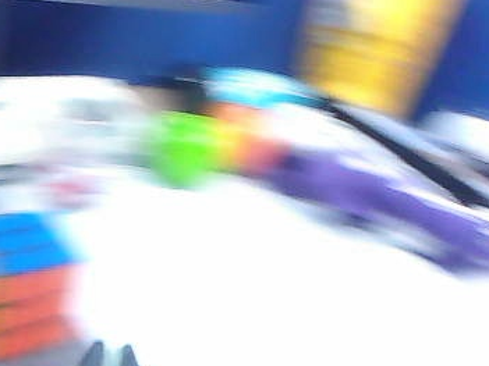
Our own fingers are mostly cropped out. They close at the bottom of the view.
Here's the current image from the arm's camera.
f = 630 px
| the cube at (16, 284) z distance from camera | 33.6cm. |
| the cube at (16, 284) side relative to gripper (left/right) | Left. |
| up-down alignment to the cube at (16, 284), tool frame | Down 17.0cm. |
